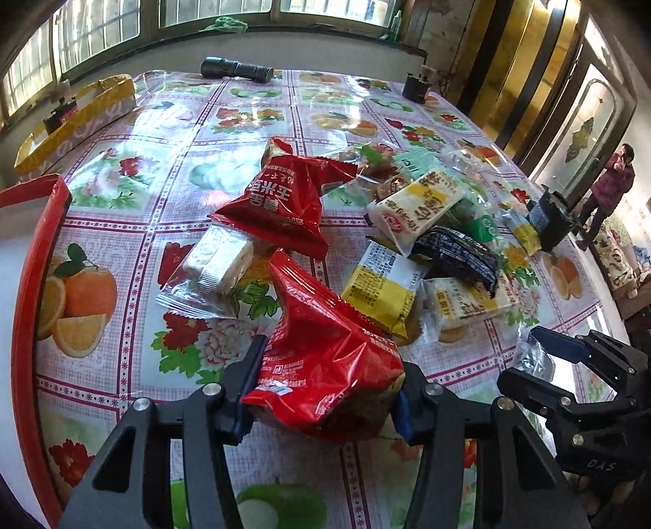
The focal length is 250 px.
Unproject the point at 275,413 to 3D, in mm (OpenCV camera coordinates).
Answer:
(-16, 46, 68)

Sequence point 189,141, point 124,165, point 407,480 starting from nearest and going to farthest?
point 407,480
point 124,165
point 189,141

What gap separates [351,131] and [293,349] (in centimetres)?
27.8

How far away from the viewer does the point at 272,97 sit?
32.6cm

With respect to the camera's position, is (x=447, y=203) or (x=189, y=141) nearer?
(x=447, y=203)

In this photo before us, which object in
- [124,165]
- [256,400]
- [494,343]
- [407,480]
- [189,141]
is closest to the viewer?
[256,400]

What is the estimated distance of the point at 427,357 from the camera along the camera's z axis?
0.448ft

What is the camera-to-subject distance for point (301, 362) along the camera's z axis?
8.5cm

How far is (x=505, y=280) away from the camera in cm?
16.1

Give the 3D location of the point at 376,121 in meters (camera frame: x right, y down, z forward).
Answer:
(0.075, -0.210, 0.321)

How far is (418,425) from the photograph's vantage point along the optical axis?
0.063 meters

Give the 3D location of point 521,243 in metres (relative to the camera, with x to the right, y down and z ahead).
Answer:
(0.216, -0.026, 0.216)

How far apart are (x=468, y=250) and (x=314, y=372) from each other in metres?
0.127

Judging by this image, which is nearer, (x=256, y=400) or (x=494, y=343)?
(x=256, y=400)

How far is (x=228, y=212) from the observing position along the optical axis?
148mm

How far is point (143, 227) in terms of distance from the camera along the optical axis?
0.150 meters

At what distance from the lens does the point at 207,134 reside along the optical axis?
233mm

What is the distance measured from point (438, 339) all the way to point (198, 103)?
39.1 centimetres

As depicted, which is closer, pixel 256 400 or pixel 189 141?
pixel 256 400

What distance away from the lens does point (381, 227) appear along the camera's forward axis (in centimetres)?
16.5

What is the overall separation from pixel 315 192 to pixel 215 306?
93 millimetres

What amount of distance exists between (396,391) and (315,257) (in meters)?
0.093

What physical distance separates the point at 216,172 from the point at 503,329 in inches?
10.71
